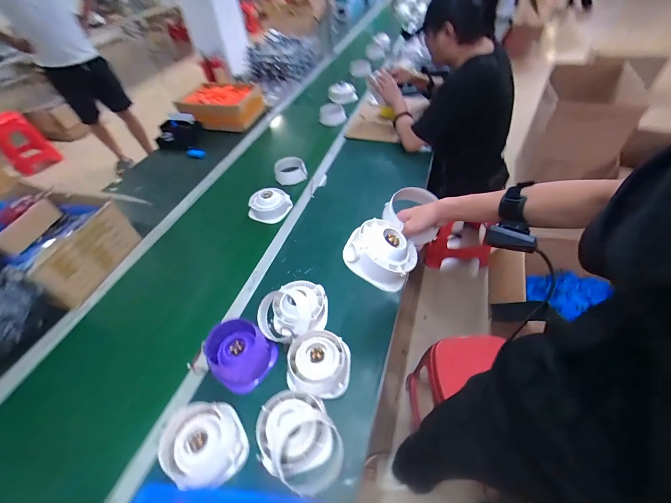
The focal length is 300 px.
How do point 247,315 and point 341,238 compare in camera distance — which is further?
point 341,238

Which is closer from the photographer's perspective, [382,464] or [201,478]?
[201,478]

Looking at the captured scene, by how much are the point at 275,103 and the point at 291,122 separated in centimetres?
16.8

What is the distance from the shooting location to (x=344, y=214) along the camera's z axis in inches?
47.18

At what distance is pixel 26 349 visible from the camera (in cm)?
82.0

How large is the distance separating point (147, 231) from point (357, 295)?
77.0 cm

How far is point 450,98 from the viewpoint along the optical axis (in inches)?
46.08

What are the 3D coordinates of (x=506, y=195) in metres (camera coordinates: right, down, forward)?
(0.265, -0.087, 0.471)

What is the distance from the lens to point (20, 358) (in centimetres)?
81.3

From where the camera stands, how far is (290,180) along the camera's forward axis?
1175mm

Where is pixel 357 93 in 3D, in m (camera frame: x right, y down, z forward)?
(0.116, -0.825, 1.582)

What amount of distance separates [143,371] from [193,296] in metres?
0.297

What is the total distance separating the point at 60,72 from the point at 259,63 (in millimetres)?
1370

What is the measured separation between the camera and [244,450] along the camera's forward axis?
0.584 m

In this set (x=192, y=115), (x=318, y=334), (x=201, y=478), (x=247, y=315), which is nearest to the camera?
(x=201, y=478)

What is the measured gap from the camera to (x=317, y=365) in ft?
2.105

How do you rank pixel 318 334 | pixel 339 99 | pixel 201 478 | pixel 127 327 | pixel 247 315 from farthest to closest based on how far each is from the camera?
pixel 339 99
pixel 127 327
pixel 247 315
pixel 318 334
pixel 201 478

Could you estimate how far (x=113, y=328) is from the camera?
39.89 inches

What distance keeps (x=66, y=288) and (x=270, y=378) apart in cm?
58.1

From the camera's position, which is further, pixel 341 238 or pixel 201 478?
pixel 341 238

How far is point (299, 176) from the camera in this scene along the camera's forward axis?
46.11 inches

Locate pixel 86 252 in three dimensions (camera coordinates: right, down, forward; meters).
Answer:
(-0.670, 0.002, 0.819)

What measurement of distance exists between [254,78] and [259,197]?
121.8 centimetres
